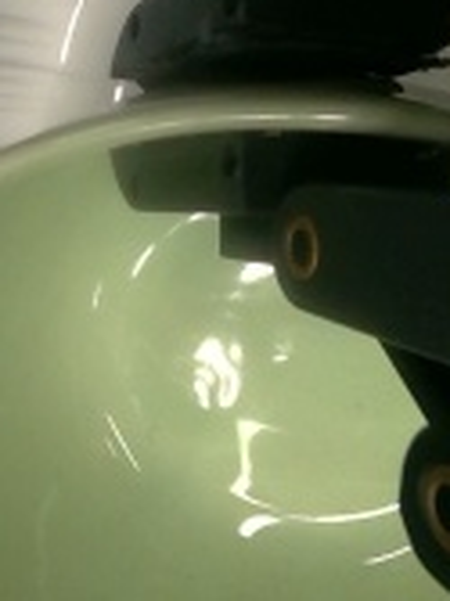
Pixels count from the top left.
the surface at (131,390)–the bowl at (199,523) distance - 3.5 centimetres
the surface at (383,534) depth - 18.7 centimetres
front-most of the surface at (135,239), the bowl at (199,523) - the surface at (135,239)
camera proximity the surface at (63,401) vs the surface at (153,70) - the surface at (153,70)
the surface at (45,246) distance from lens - 15.2 centimetres
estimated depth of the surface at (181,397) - 18.5 centimetres
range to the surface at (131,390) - 18.4 centimetres
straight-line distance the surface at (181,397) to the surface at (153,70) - 10.4 centimetres
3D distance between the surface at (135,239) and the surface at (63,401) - 4.1 centimetres
